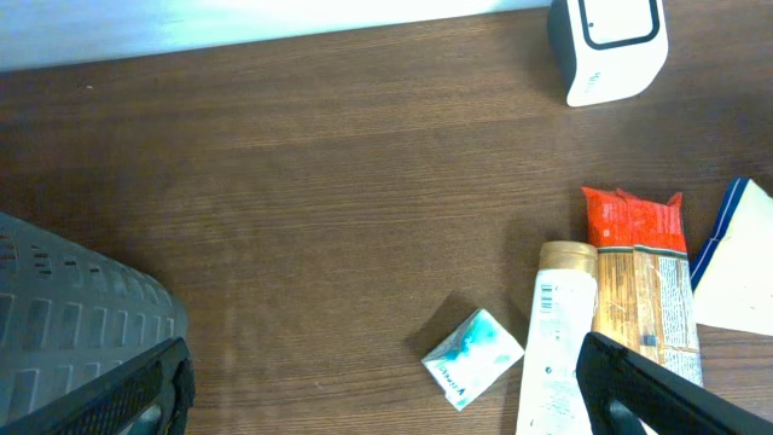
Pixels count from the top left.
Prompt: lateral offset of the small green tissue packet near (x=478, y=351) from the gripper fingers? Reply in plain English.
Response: Compared with the fingertips, the small green tissue packet near (x=478, y=351) sits off to the side by 79 millimetres right.

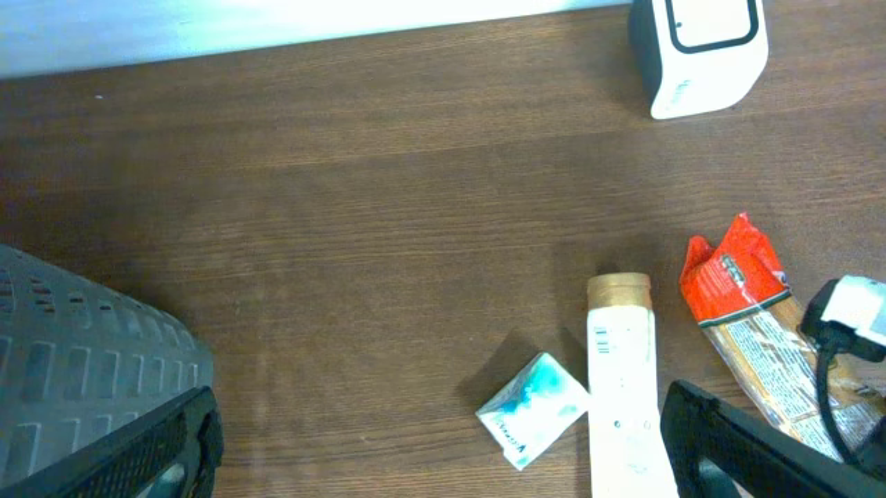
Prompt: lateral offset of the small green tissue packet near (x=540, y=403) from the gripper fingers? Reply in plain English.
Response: Compared with the fingertips, the small green tissue packet near (x=540, y=403) sits off to the side by 72 millimetres right.

